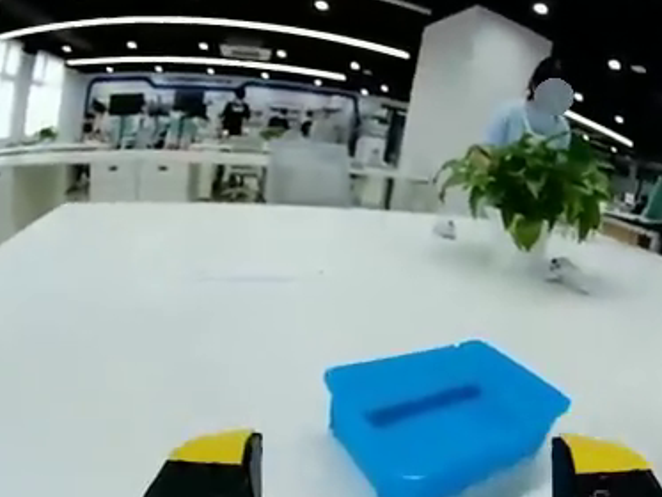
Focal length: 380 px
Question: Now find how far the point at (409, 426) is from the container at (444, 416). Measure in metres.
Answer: roughly 0.038 m

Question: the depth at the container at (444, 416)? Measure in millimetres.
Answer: roughly 297 mm

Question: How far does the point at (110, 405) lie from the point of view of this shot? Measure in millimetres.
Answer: roughly 267 mm

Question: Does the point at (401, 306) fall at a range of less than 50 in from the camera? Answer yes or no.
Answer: yes

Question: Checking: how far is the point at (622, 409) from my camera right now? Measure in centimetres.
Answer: roughly 28.7 cm

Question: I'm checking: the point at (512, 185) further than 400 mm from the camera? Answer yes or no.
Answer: yes

